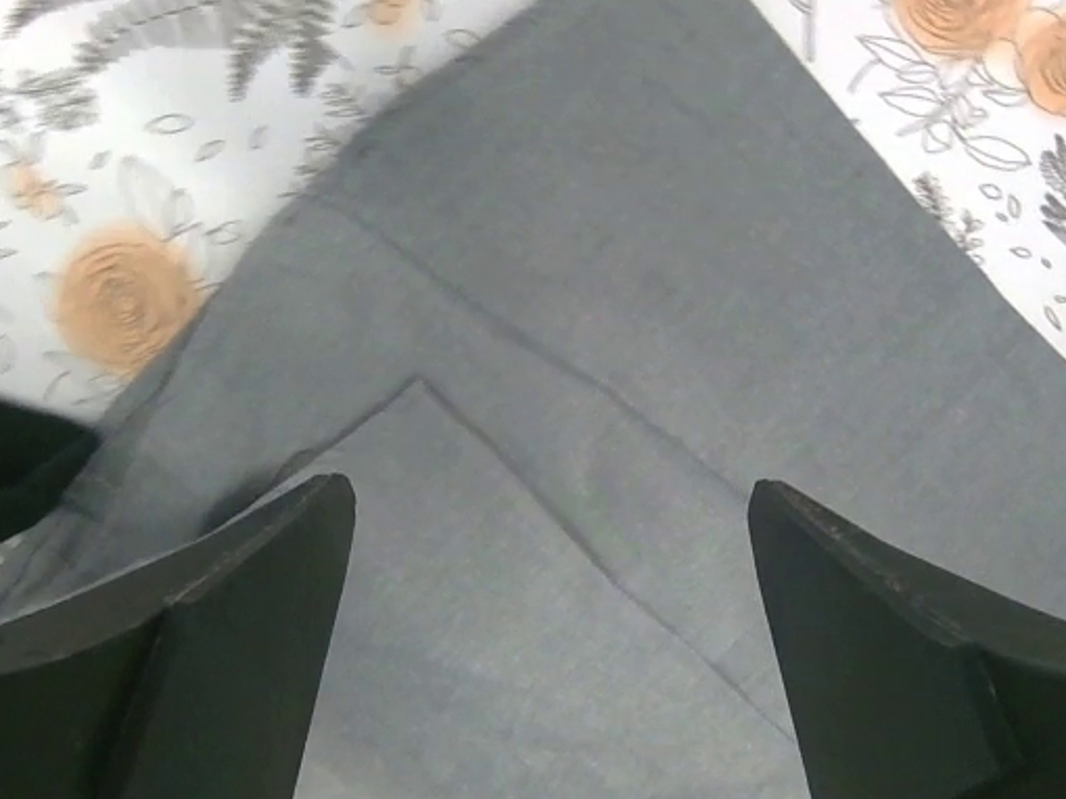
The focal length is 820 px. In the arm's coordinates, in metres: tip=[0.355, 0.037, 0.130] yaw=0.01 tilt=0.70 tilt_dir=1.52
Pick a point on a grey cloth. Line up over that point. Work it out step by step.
Grey cloth: pixel (644, 287)
Going straight down, the gripper lands at: (538, 393)
Offset right in the picture: about 0.032 m
Offset up in the picture: about 0.033 m
Picture right, in the arm's axes = (cos(yaw), sin(yaw)) = (cos(0.01), sin(0.01)) = (1.000, 0.010)
Picture up, in the arm's axes = (-sin(yaw), cos(yaw)) = (-0.010, 1.000)
Move = offset right * picture right + offset up * picture up = 0.032 * (1.000, 0.010) + 0.033 * (-0.010, 1.000) = (0.032, 0.033) m
New position = tip + move = (0.355, 0.037) + (0.032, 0.033) = (0.387, 0.070) m
Length of the move = sqrt(0.032^2 + 0.033^2) = 0.046 m
Lined up already (within 0.02 m)? 0.046 >= 0.02, so no
